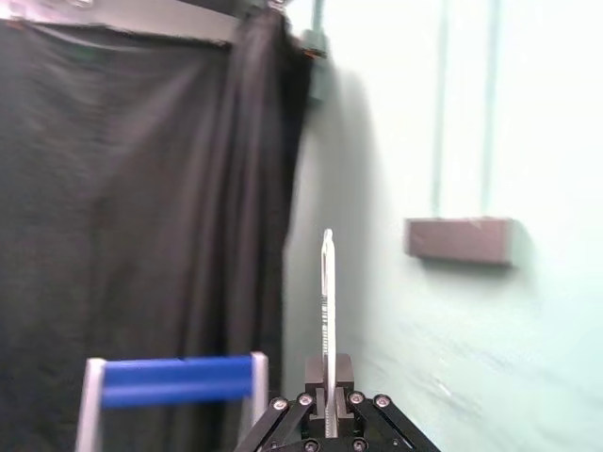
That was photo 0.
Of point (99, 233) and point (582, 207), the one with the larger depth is point (99, 233).
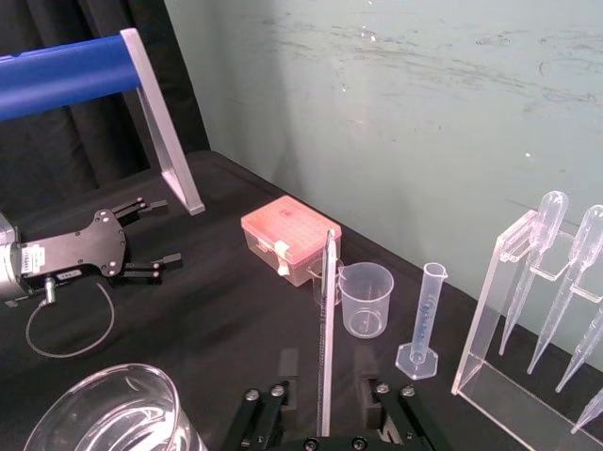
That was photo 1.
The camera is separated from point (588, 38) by 0.45 m.
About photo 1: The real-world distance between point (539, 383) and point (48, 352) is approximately 0.53 m.
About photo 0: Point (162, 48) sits 1.29 m from the camera.
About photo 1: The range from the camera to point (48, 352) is 0.43 m.
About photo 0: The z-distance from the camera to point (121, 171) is 1.26 m.
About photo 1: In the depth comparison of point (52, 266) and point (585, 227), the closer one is point (585, 227).
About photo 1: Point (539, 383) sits 0.35 m from the camera.
